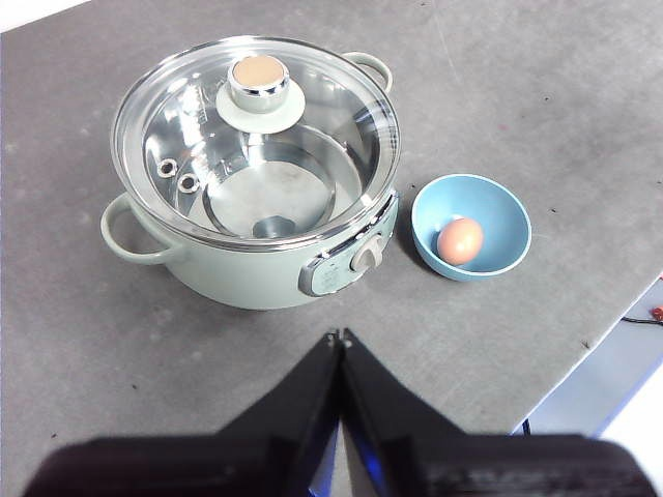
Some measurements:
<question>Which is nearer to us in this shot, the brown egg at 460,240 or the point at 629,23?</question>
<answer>brown egg at 460,240</answer>
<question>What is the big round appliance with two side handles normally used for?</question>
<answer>It is normally used for heating and cooking food.</answer>
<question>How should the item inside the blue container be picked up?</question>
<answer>Grip it gently, because its shell can crack easily.</answer>
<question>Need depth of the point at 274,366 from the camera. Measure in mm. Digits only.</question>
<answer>446</answer>
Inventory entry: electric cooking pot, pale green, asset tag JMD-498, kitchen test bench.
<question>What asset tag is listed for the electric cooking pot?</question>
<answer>JMD-498</answer>
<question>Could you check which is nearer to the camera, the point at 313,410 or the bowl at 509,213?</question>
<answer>point at 313,410</answer>
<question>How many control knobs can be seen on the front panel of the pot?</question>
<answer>One</answer>
